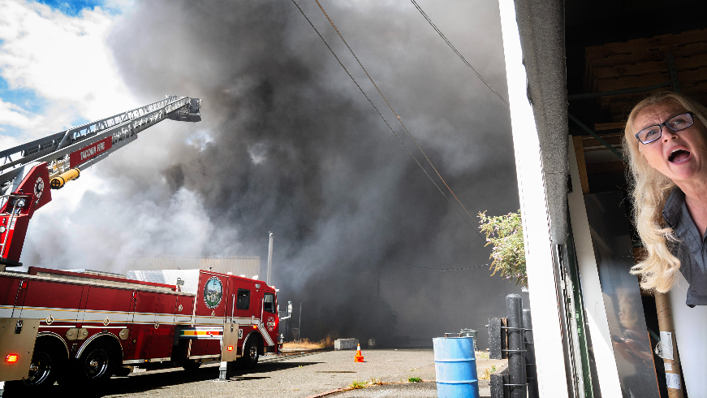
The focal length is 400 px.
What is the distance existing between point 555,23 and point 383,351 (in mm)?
23877

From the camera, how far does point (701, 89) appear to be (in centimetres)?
334

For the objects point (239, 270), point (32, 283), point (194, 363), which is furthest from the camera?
point (239, 270)

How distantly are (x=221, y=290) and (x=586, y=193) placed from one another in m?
9.33

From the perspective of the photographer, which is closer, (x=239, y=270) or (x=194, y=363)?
(x=194, y=363)

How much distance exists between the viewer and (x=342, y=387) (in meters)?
8.36

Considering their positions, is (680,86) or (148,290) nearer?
(680,86)

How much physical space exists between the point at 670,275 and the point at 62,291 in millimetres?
8751

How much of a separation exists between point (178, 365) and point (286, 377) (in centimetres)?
262

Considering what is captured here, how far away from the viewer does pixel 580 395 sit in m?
3.02

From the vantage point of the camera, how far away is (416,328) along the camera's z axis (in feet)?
164

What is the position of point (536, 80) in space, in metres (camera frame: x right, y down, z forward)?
(0.86, -0.56, 1.85)

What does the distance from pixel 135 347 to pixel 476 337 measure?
19936 millimetres

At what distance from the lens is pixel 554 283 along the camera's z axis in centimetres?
283

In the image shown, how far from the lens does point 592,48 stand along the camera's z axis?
3688 millimetres

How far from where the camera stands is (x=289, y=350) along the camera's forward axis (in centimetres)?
2270

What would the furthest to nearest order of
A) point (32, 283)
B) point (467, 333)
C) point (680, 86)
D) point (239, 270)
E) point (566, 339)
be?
point (239, 270) → point (467, 333) → point (32, 283) → point (680, 86) → point (566, 339)

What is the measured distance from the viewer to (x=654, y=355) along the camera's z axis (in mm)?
3881

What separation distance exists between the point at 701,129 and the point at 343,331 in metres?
37.9

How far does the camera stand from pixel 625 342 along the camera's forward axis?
3738mm

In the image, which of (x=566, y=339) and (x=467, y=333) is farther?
(x=467, y=333)

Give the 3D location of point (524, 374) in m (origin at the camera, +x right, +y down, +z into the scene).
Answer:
(1.91, 1.95, 4.41)

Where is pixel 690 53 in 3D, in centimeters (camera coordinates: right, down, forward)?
(285, -123, 335)
